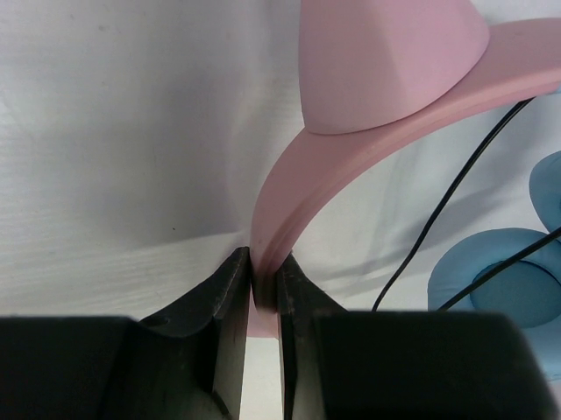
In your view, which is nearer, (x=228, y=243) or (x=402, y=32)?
(x=402, y=32)

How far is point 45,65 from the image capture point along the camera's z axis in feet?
0.30

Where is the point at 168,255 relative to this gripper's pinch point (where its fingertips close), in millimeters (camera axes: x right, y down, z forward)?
(-42, 1, 2)

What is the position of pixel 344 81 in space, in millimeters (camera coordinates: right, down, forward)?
(18, -37, 94)

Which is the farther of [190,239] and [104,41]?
[190,239]

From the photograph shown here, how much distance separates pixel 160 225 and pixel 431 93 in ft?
0.35

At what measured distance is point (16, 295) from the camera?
0.13 m

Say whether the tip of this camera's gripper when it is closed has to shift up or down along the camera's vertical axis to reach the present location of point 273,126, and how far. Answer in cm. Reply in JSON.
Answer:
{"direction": "up", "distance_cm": 5.2}

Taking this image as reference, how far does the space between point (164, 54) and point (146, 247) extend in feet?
0.25

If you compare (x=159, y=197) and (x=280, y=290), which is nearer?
(x=280, y=290)

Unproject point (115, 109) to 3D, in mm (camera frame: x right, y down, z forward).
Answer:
(-51, -33, 107)

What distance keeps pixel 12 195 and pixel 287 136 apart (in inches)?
3.87

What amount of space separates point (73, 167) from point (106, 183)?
0.01 metres

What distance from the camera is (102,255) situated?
13.7 centimetres

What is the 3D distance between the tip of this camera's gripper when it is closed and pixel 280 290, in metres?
0.05

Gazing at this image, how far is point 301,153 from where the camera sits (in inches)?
4.33

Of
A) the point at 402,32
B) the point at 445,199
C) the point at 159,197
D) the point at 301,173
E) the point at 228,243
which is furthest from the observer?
the point at 445,199

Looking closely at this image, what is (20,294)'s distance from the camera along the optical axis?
132 mm

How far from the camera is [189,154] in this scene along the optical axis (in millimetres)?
127

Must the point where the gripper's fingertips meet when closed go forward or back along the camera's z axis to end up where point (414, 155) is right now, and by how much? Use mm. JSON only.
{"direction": "forward", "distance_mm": 30}

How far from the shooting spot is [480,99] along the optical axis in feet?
0.27

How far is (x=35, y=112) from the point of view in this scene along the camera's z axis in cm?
9.8

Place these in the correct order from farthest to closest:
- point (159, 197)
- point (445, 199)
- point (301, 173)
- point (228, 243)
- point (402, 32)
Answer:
point (445, 199) → point (228, 243) → point (159, 197) → point (301, 173) → point (402, 32)

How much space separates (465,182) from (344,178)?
0.16 meters

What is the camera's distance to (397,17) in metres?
0.08

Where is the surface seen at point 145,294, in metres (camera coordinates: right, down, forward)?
(-0.061, 0.037, 0.159)

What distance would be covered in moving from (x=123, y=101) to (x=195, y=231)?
6.2 centimetres
